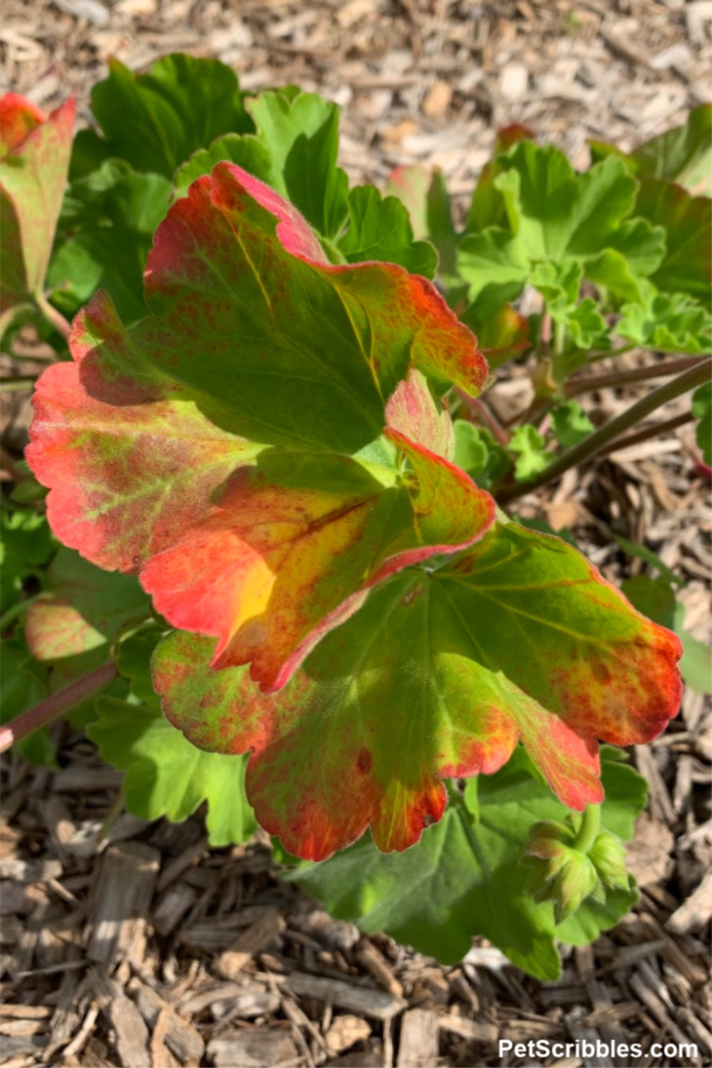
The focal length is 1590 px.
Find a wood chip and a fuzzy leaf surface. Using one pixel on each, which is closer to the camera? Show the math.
Wood chip: at (121, 899), depth: about 31.3 cm
Fuzzy leaf surface: at (436, 694), depth: about 24.2 cm
Compare the depths: 24.2 < 31.3
Closer to the camera: fuzzy leaf surface
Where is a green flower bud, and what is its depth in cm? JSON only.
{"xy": [573, 863], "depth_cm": 26.1}
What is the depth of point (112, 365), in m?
0.242
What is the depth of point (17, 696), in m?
0.310
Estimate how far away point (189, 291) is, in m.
0.243
